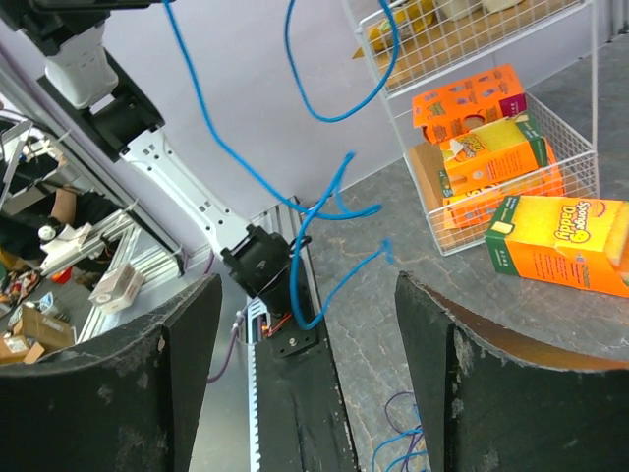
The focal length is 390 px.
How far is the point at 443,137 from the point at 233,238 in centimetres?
34.1

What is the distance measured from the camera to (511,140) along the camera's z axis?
47.3cm

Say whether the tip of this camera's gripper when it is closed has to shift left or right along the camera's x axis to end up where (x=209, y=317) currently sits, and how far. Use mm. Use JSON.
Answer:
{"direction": "left", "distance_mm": 34}

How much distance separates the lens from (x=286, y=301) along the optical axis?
57.0cm

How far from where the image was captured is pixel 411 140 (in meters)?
0.797

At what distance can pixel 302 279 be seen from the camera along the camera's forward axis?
0.622m

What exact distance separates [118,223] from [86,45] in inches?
40.38

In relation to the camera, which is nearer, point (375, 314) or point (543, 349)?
point (543, 349)

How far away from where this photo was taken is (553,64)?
725 mm

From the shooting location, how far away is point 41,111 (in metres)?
0.652

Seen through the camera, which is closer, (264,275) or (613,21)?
(264,275)

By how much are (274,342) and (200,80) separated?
47.8 centimetres

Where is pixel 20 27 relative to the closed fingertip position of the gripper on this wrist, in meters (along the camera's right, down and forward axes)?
(-0.206, -0.167, 0.122)

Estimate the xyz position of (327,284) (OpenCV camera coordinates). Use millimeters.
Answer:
(24, 75, 605)

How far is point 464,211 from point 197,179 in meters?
0.357

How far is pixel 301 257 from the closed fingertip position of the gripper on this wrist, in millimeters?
531

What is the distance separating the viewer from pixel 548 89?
68.3 cm

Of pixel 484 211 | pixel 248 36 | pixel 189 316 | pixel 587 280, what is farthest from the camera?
pixel 248 36

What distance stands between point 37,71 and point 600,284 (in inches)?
33.64

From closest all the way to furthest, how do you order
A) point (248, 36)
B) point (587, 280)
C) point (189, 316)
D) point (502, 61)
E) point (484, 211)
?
1. point (189, 316)
2. point (587, 280)
3. point (484, 211)
4. point (248, 36)
5. point (502, 61)

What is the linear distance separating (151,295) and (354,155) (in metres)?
0.542

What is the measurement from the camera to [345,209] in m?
0.724

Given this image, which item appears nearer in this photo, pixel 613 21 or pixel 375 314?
pixel 375 314

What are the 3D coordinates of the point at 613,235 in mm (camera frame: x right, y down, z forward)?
(286, -1, 361)

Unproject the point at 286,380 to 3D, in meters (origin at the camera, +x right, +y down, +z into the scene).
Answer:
(-0.035, 0.191, 0.511)

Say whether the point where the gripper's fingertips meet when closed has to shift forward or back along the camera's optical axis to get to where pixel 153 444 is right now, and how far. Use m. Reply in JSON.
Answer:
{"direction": "back", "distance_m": 0.062}

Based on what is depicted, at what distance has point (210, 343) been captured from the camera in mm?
136
